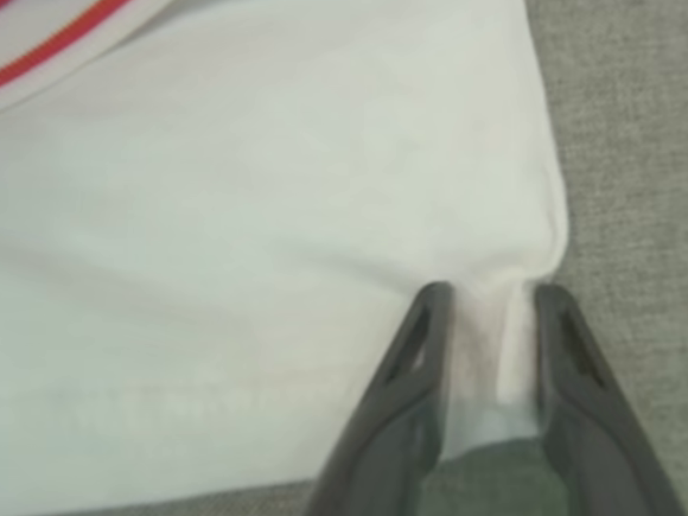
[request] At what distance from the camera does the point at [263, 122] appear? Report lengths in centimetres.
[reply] Depth: 11.0 centimetres.
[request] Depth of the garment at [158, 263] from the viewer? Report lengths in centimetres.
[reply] Roughly 10.8 centimetres.
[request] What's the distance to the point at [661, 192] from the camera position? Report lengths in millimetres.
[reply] Estimated at 90 millimetres.
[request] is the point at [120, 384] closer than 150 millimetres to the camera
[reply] yes
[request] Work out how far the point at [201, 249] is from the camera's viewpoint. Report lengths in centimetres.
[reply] Its depth is about 10.7 centimetres.
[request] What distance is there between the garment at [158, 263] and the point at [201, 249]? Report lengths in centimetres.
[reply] About 0.7 centimetres.
